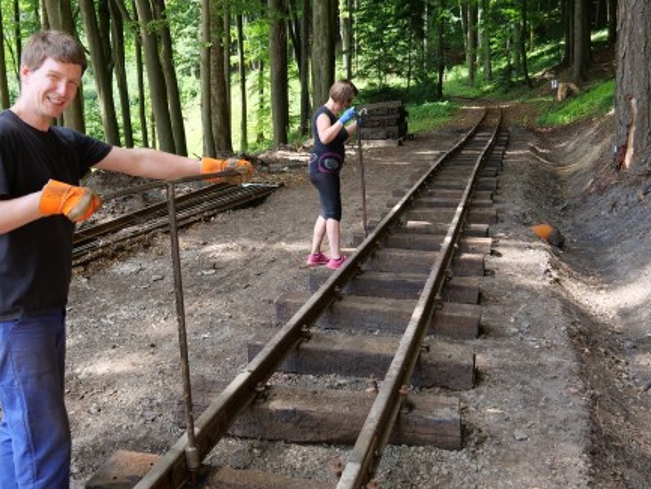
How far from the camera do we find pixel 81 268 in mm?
7184

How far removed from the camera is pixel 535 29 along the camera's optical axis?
45517mm

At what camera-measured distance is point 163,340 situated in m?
5.29

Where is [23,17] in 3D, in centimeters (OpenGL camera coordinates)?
(-1399, 1050, -2844)

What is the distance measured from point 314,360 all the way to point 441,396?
96 cm

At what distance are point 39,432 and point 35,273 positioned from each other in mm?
688

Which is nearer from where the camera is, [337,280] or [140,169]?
[140,169]

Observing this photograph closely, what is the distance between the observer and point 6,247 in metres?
2.59

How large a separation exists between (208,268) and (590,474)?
15.8 ft

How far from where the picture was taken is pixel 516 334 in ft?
16.8

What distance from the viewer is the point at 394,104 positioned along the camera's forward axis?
1823 cm

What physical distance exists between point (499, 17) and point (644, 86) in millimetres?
30329

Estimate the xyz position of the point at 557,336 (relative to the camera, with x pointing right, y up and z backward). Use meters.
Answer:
(1.74, -0.68, -5.02)

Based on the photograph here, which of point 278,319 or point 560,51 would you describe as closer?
point 278,319

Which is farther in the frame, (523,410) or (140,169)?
(523,410)

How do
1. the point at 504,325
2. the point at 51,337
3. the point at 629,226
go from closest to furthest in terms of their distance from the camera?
the point at 51,337
the point at 504,325
the point at 629,226

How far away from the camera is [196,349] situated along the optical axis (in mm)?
5055

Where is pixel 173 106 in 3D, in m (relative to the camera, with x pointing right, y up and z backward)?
(-4.18, 3.80, -17.29)

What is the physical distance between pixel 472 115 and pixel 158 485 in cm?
2499

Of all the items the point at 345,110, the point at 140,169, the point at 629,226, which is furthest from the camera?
the point at 629,226

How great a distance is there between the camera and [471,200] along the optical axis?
9214 millimetres

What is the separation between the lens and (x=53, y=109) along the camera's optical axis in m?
2.65

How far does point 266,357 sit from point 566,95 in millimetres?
23156
